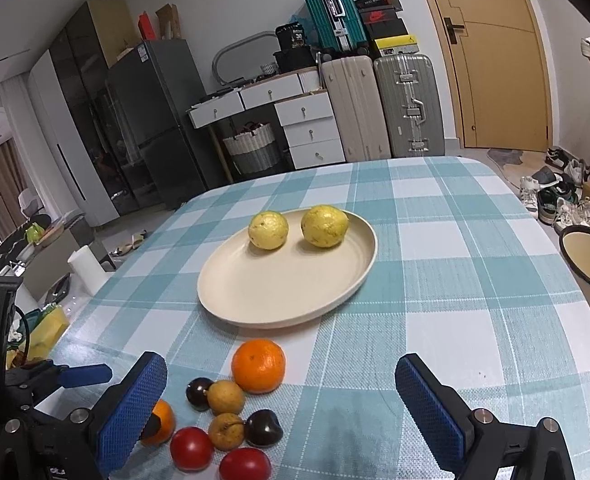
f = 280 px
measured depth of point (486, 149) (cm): 174.0
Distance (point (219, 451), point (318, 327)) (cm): 13.0
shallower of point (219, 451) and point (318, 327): point (219, 451)
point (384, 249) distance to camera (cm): 29.6
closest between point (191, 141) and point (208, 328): point (208, 328)
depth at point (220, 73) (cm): 192.2
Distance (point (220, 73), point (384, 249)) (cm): 223.7
